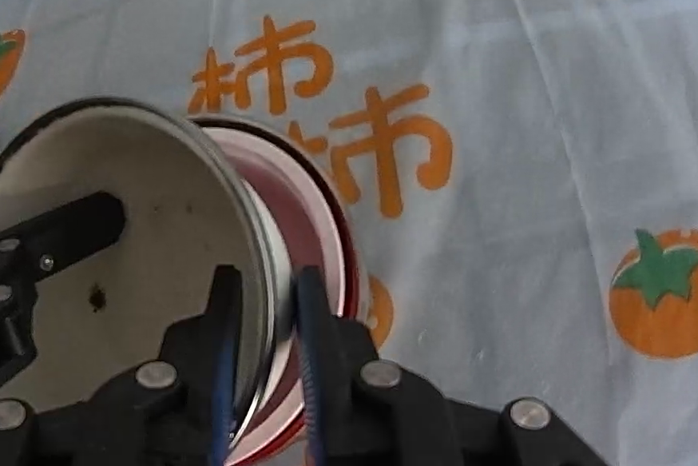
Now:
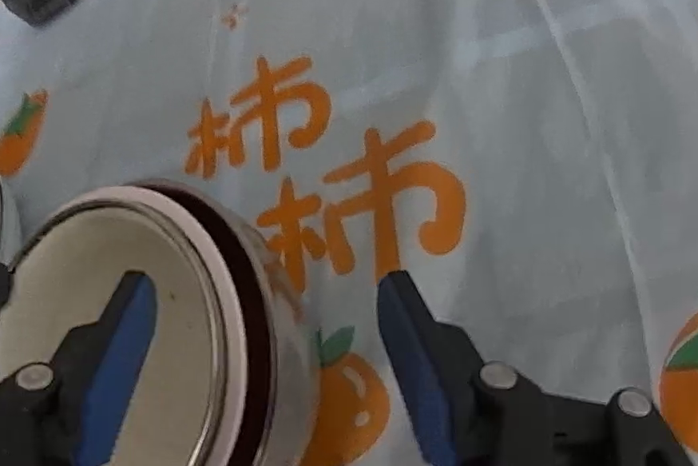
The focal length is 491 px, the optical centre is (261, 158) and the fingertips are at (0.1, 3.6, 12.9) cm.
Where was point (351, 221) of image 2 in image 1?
[356, 160]
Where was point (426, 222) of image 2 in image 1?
[422, 163]
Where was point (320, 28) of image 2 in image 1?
out of view
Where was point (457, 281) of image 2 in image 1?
[446, 213]
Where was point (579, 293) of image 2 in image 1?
[542, 228]
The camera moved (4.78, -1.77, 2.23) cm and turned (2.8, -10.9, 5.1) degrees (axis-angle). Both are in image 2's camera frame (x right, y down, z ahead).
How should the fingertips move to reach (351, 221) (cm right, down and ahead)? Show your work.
In image 1: (356, 160)
Lens distortion: small
Without the rotation = (356, 160) rotated by (-2.8, 10.9, -5.1) degrees = (459, 172)
Disparity in x = 459 − 351 = 108 px
Pixels from centre = 459 − 261 = 198 px
Depth = (focal length × move right − pixels from centre × move ahead) ÷ disparity = (491 × 4.78 − 198 × 2.23) ÷ 108 = (2346.98 − 441.54) ÷ 108 = 1905.44 ÷ 108 = 17.6 cm
Right of the camera = (x − centre x) × depth ÷ focal length = (351 − 261) × 17.6 ÷ 491 = 3.2 cm
Down from the camera = (y − centre y) × depth ÷ focal length = (221 − 158) × 17.6 ÷ 491 = 2.3 cm
From the fingertips = (right, down, depth) − fingertips = (3.2, 2.3, 17.6) − (0.1, 3.6, 12.9) = (3.1, -1.3, 4.7) cm
Would the fingertips close on that exact spot? no
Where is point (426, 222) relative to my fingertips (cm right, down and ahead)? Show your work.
In image 1: (422, 163)
Lens distortion: small
Without the rotation = (422, 163) rotated by (-2.8, 10.9, -5.1) degrees = (535, 169)
Disparity in x = 535 − 426 = 109 px
Pixels from centre = 535 − 261 = 274 px
Depth = (focal length × move right − pixels from centre × move ahead) ÷ disparity = (491 × 4.78 − 274 × 2.23) ÷ 109 = (2346.98 − 611.02) ÷ 109 = 1735.96 ÷ 109 = 15.9 cm
Right of the camera ≈ 5.6 cm
Down from the camera ≈ 2.2 cm
From the fingertips = (right, down, depth) − fingertips = (5.6, 2.2, 15.9) − (0.1, 3.6, 12.9) = (5.5, -1.4, 3.0) cm
Would the fingertips close on that exact spot? no
